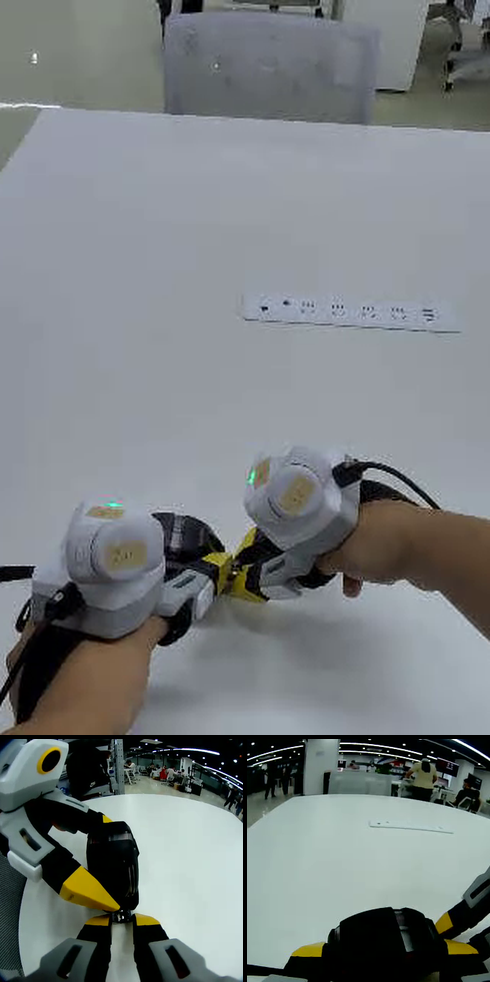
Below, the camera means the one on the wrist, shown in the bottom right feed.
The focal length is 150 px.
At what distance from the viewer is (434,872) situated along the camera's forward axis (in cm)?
26.2

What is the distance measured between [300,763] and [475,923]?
598.7 cm

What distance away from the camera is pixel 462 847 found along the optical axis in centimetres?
36.4

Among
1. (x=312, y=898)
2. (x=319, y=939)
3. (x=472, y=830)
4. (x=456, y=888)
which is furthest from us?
(x=472, y=830)

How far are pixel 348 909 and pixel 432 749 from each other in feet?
24.146

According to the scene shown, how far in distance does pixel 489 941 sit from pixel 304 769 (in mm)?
5700

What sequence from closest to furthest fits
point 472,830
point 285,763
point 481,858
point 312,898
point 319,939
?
point 319,939 → point 312,898 → point 481,858 → point 472,830 → point 285,763

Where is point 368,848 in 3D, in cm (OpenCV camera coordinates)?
(0.0, -2.5, 32.1)

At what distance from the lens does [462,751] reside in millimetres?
4031

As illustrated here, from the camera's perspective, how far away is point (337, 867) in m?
0.261

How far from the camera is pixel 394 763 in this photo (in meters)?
5.362

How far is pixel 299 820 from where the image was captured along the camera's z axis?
1.501 feet

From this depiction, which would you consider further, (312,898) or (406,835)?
(406,835)

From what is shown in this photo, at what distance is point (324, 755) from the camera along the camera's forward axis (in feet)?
13.677

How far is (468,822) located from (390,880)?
63.6cm

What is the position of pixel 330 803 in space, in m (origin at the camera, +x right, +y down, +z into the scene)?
(-0.179, -0.260, 0.650)

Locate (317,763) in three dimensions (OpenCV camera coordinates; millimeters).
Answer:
(-1876, -3291, 4220)

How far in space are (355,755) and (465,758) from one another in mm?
4871

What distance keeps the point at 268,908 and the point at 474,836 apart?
2.078 ft

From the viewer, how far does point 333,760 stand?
437.4cm

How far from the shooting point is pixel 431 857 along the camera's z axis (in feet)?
1.008

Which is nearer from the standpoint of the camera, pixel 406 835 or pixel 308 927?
pixel 308 927

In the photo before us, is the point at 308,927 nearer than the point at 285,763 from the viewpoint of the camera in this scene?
Yes
